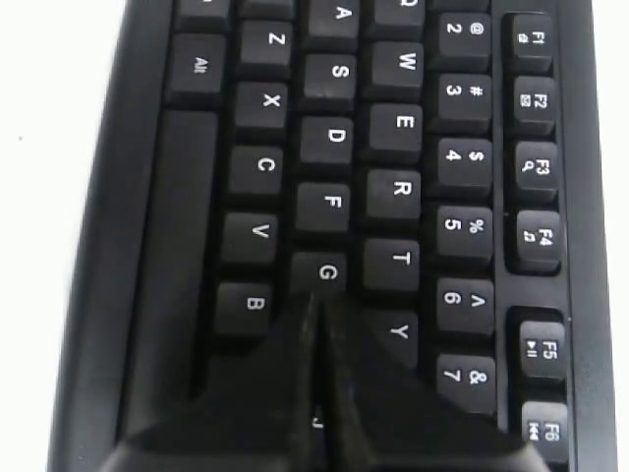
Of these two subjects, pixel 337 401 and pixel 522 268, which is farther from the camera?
pixel 522 268

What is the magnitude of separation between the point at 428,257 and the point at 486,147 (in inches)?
1.34

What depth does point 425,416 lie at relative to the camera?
0.06m

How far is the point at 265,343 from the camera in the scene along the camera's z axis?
0.289 ft

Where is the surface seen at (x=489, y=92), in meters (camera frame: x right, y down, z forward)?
(0.049, -0.034, 0.136)

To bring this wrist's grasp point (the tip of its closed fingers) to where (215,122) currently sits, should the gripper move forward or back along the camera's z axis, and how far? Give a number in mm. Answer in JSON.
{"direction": "forward", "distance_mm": 18}

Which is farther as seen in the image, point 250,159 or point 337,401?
point 250,159

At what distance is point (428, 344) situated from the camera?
4.93 inches

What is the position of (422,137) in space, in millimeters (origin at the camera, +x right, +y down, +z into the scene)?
(30, -22, 137)

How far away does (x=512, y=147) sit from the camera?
0.438 ft

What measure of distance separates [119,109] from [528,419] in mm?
139

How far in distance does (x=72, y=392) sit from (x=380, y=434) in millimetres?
104

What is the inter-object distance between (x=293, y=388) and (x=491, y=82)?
0.11 metres

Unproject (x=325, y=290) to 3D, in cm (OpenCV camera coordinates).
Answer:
(0.3, 2.0, 12.8)

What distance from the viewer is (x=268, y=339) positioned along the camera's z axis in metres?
0.09

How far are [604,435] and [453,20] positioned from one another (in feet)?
0.39

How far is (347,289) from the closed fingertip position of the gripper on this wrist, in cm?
1.8

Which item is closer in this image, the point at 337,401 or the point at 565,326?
the point at 337,401

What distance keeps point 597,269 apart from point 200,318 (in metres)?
0.11

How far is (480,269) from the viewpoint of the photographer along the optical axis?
5.09 inches

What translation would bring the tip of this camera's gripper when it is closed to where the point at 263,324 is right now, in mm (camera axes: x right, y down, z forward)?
(-15, -5, 6)

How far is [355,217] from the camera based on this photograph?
0.13m

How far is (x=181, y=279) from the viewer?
0.426 ft

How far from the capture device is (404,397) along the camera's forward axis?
0.07 metres

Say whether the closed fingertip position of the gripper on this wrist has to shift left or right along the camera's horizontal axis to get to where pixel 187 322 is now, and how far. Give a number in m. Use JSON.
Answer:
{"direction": "left", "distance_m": 0.035}
